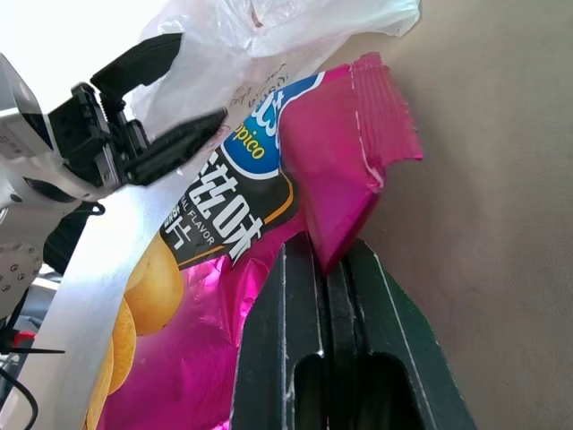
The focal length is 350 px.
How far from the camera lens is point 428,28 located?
0.504 feet

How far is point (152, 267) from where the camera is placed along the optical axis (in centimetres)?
15.2

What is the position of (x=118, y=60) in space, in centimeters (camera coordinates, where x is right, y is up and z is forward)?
(-11.1, 10.3, 23.4)

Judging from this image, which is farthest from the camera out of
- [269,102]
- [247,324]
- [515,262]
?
[269,102]

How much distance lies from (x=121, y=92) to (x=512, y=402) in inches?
10.37

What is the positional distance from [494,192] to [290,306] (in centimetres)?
7.3

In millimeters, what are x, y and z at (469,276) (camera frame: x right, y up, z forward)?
(51, -17, 96)

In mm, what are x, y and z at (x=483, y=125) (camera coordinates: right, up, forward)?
(64, 28, 113)

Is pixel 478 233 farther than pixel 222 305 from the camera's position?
No

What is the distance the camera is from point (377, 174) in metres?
0.07

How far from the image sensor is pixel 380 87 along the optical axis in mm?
86

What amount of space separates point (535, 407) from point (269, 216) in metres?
0.09

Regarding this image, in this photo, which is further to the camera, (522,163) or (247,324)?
(522,163)

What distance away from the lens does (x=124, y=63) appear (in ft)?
0.76

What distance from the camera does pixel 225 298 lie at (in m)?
0.13

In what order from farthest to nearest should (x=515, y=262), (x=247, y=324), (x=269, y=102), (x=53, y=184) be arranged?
(x=53, y=184), (x=269, y=102), (x=515, y=262), (x=247, y=324)

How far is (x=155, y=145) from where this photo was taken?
0.722ft

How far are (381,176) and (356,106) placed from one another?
0.03 meters

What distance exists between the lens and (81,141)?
0.21 m

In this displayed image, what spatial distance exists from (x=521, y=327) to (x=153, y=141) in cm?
21.0

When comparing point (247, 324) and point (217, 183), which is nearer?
point (247, 324)

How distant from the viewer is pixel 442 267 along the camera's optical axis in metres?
0.10
